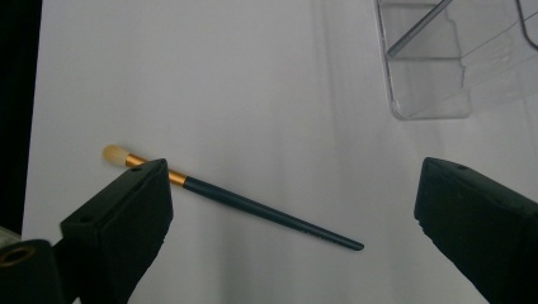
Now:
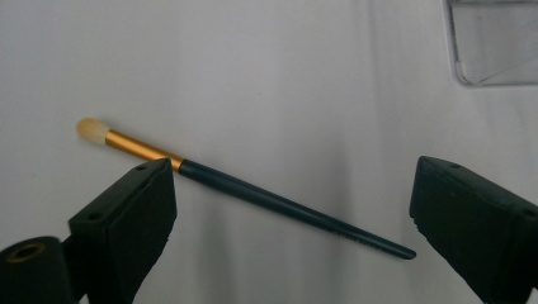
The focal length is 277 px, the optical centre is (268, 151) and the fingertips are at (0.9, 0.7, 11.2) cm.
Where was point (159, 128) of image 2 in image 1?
[168, 152]
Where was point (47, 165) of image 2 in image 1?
[78, 182]
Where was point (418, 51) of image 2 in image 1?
[364, 93]
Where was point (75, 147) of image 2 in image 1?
[101, 168]
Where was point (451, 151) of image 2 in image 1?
[392, 167]
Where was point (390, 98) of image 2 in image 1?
[344, 128]
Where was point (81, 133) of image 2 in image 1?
[106, 157]
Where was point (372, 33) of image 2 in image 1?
[330, 79]
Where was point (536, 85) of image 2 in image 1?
[449, 119]
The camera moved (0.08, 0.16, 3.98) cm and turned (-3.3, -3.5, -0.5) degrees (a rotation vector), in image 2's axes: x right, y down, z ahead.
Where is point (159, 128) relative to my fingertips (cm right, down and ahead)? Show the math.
Match in image 1: (168, 152)
Lens distortion: small
Without the rotation = (168, 152) rotated by (3.3, 3.5, 0.5) degrees = (187, 135)
Shift in x = 187 - 159 = 28 px
Pixels from centre = 187 - 268 = -81 px
Depth = (focal length · move right - pixels from centre · move ahead) / shift = (277 · 0.08 - (-81) · 3.98) / 28 = (22.16 - (-322.38)) / 28 = 344.54 / 28 = 12.3 cm
Right of the camera = (x - centre x) · depth / focal length = (159 - 268) · 12.3 / 277 = -4.8 cm
Down from the camera = (y - centre y) · depth / focal length = (128 - 151) · 12.3 / 277 = -1.0 cm
Offset = (right, down, depth) - fingertips = (-4.8, -1.0, 12.3) - (0.9, 0.7, 11.2) = (-5.7, -1.7, 1.1) cm
Between the fingers? no
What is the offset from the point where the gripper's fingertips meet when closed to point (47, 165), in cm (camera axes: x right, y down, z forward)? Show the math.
Match in image 1: (78, 182)
Lens distortion: small
Without the rotation = (78, 182) rotated by (3.3, 3.5, 0.5) degrees = (103, 164)
Shift in x = 103 - 47 = 56 px
Pixels from centre = 103 - 268 = -165 px
Depth = (focal length · move right - pixels from centre · move ahead) / shift = (277 · 0.08 - (-165) · 3.98) / 56 = (22.16 - (-656.7)) / 56 = 678.86 / 56 = 12.1 cm
Right of the camera = (x - centre x) · depth / focal length = (47 - 268) · 12.1 / 277 = -9.7 cm
Down from the camera = (y - centre y) · depth / focal length = (165 - 151) · 12.1 / 277 = 0.6 cm
Offset = (right, down, depth) - fingertips = (-9.7, 0.6, 12.1) - (0.9, 0.7, 11.2) = (-10.6, -0.1, 0.9) cm
Between the fingers? no
